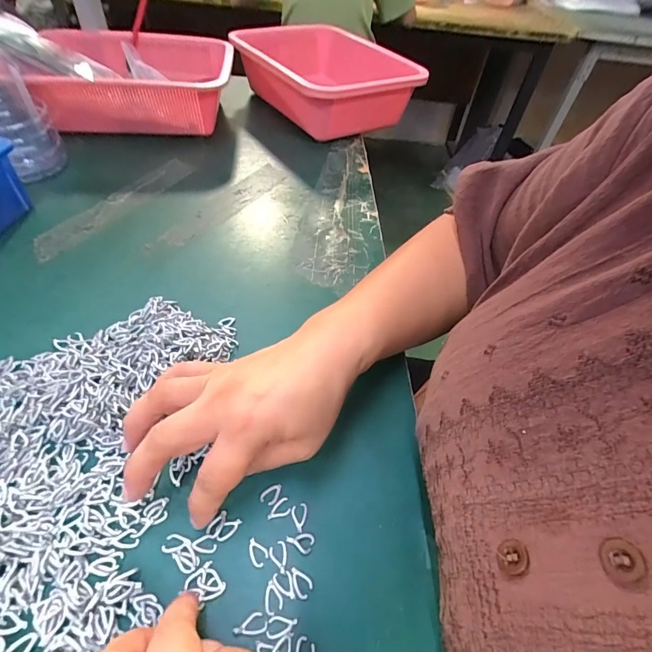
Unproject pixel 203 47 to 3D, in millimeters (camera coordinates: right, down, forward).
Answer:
(-188, -426, 584)

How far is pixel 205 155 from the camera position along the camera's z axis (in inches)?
20.73

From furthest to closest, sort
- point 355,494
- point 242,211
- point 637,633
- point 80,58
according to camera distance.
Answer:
point 80,58 → point 242,211 → point 355,494 → point 637,633

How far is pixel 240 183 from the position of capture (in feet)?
1.629

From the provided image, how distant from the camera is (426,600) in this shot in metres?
0.216

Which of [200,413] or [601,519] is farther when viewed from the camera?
[200,413]

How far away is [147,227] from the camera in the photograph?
41.8 centimetres

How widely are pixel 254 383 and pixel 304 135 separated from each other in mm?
501

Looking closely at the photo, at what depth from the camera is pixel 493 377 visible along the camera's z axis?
186mm

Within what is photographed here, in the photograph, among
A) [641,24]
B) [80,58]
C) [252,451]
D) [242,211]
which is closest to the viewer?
[252,451]

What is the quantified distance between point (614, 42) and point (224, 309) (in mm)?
2055

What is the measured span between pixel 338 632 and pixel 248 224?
38.0 centimetres

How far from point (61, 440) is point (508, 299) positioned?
29.7 cm

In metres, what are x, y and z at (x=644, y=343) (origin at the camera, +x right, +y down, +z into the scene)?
(0.122, 0.007, 0.146)

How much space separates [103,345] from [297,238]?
0.739ft

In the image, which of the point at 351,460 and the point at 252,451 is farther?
the point at 351,460

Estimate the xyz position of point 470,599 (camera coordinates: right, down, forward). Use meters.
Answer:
(0.061, 0.114, 0.159)

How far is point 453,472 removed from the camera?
19.1 cm

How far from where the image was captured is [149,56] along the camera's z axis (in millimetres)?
632

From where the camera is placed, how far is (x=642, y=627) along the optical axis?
0.388 feet

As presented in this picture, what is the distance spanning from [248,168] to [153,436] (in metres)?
0.414

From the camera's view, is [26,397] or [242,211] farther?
[242,211]

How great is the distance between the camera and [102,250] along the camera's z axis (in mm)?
391
